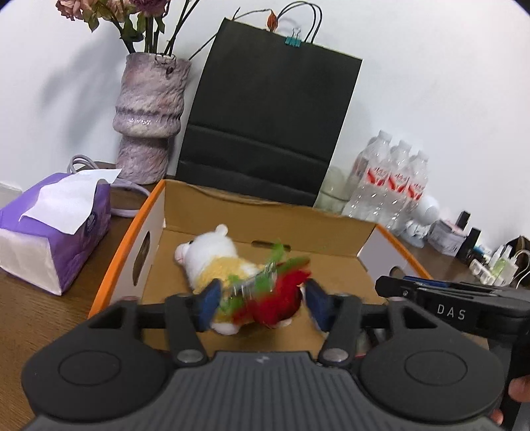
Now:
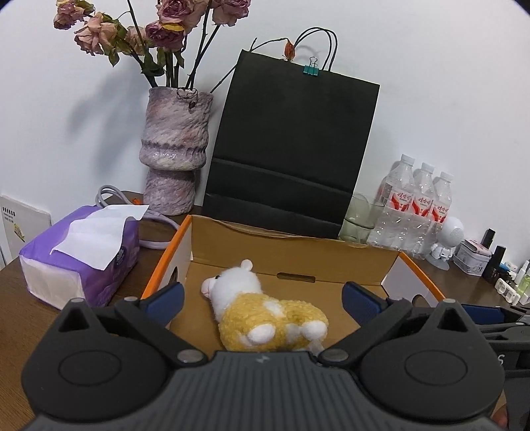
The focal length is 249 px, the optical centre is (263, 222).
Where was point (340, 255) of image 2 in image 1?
[316, 224]
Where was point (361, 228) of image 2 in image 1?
[336, 200]
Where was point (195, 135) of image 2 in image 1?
[170, 101]
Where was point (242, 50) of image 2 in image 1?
[225, 19]
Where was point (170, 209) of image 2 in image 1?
[142, 178]
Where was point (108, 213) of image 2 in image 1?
[79, 177]
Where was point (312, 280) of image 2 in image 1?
[288, 249]
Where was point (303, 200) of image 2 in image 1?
[279, 169]
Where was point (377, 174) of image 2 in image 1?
[354, 148]
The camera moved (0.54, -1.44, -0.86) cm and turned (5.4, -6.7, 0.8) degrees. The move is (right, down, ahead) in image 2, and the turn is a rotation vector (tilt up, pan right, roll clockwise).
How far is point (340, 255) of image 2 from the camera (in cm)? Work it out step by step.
Same point in image 1: (316, 224)
Lens distortion: small
With the camera's turn undone = (316, 224) rotated by (-5.4, 6.7, -0.8) degrees = (348, 247)
Shift in x = 348 - 340 = 8 px, too small to triangulate
Depth by eye ~ 35.1 cm
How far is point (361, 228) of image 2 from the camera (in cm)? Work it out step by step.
Same point in image 1: (336, 200)
Lens distortion: small
With the camera's turn undone = (336, 200) rotated by (-5.4, 6.7, -0.8) degrees = (368, 222)
Shift in x = 368 - 361 = 7 px, too small to triangulate
Depth by eye ~ 50.3 cm
